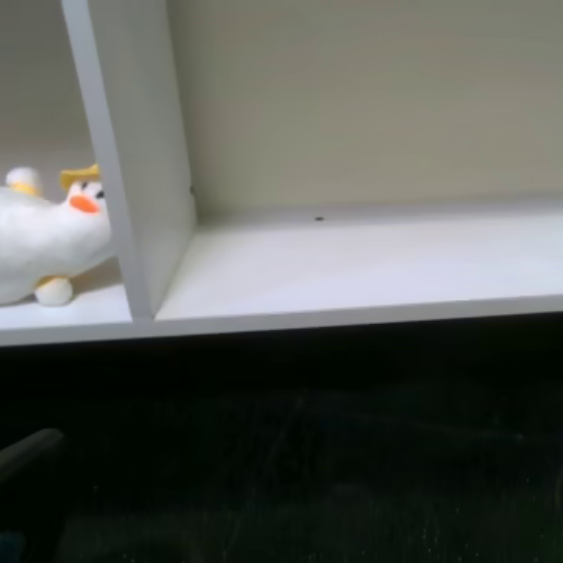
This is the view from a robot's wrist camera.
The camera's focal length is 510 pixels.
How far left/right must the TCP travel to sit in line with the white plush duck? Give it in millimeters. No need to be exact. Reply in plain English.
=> I need to move sideways to line up with the white plush duck, and the move is 190 mm to the left.
